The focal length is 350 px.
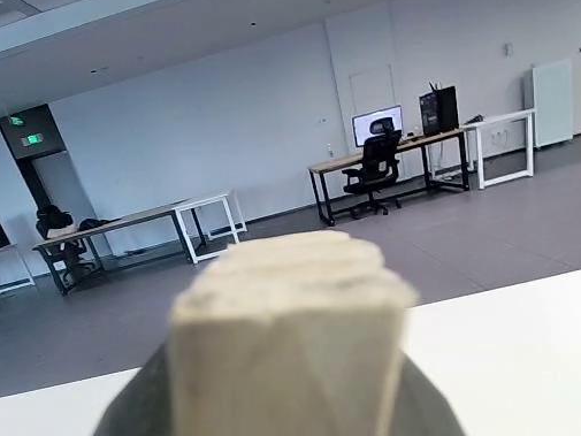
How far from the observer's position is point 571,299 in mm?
346

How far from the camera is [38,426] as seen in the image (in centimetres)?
39.9

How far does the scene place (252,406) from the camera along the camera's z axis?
0.158 ft

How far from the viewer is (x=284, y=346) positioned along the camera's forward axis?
48 mm

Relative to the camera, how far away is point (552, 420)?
235mm

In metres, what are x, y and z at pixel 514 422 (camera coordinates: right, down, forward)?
(0.165, 0.150, 0.241)

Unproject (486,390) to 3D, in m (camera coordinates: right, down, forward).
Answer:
(0.162, 0.143, 0.275)

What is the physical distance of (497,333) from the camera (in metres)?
0.333

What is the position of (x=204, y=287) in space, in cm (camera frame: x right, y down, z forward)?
(-1.5, 1.2, 6.2)

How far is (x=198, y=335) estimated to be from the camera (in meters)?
0.050

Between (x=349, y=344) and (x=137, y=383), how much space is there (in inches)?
1.89

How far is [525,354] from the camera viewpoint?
29.8 centimetres

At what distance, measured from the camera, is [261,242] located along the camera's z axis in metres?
0.089
